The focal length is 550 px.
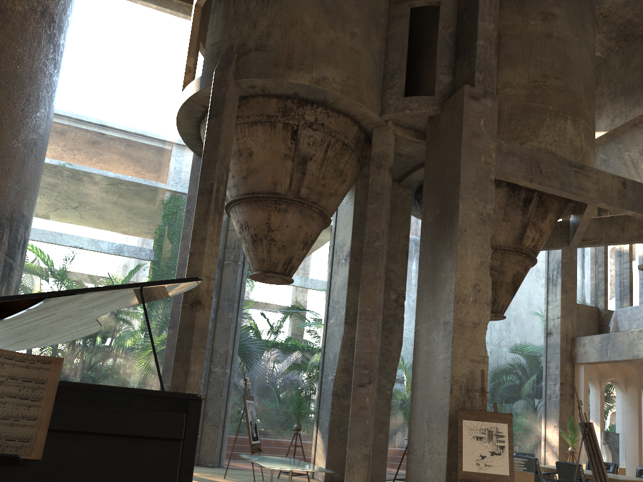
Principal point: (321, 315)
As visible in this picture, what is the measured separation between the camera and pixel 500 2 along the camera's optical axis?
35.4 ft

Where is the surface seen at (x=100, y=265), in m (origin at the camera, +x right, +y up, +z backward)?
(-9.74, 2.20, -24.36)

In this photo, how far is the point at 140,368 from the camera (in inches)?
1537

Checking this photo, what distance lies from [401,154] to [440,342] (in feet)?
14.7

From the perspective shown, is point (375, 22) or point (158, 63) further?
point (158, 63)

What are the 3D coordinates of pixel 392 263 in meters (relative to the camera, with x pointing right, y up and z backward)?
(1.50, 1.09, -11.65)

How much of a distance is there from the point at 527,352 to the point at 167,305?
3269 cm

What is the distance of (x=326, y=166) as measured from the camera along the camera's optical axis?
9.53 m

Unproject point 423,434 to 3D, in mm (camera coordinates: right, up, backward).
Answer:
(1498, -1748, -8101)

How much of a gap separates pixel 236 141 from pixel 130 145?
41.1 m

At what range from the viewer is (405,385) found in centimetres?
4633

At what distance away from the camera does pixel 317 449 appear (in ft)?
37.5

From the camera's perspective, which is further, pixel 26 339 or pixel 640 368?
pixel 640 368

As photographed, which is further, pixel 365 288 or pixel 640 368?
pixel 640 368

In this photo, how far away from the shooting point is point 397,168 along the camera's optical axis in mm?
11404

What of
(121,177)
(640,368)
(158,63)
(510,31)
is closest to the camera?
(510,31)

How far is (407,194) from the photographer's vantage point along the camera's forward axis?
12023 mm

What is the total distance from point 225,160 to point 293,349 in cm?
3992

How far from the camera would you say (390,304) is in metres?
11.5

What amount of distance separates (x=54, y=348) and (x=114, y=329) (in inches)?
163

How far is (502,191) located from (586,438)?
16.3ft

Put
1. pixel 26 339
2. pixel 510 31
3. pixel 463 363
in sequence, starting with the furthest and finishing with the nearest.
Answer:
pixel 510 31
pixel 463 363
pixel 26 339

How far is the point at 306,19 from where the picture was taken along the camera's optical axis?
28.8 feet
